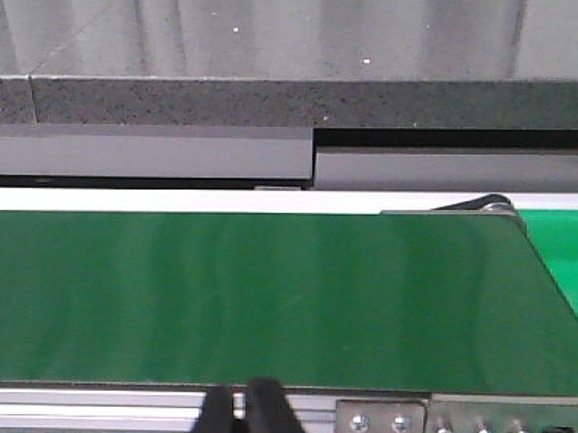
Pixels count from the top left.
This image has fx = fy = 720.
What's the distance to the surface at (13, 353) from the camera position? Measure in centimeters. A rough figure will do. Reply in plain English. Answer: The surface at (13, 353) sits 29 centimeters from the camera.
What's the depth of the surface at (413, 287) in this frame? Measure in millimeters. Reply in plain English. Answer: The z-distance from the camera to the surface at (413, 287) is 341 millimeters.
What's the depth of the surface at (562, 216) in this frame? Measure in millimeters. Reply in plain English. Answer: Measured from the camera, the surface at (562, 216) is 498 millimeters away.
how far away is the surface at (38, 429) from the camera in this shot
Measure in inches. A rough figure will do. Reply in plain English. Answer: The surface at (38, 429) is at a depth of 11 inches.
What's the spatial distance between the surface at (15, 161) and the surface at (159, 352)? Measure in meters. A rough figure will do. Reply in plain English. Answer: The real-world distance between the surface at (15, 161) and the surface at (159, 352) is approximately 0.36 meters.
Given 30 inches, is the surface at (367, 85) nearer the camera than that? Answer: yes
